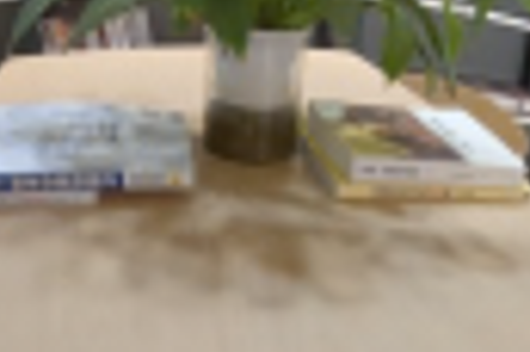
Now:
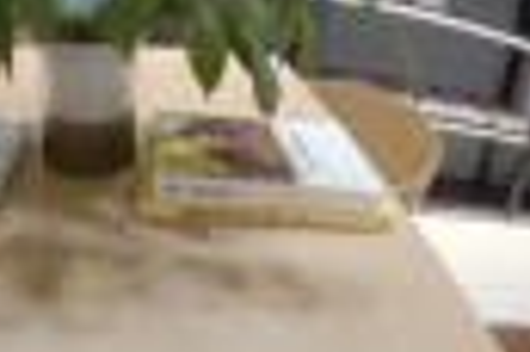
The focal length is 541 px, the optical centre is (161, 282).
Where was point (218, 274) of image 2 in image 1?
[432, 245]
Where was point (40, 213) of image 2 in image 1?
[238, 197]
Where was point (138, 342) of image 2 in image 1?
[403, 308]
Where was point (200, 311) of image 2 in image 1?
[436, 278]
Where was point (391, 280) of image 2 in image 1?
out of view
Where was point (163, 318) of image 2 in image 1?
[411, 285]
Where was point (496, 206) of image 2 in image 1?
hidden
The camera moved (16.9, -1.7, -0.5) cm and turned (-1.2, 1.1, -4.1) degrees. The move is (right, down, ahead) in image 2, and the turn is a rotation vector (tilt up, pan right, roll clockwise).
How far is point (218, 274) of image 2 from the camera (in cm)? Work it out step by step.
In image 1: (432, 245)
Lens distortion: too large to triangulate
Estimated depth: about 40.4 cm
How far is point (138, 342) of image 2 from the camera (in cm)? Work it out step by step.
In image 1: (403, 308)
Lens distortion: too large to triangulate
Estimated depth: about 34.4 cm
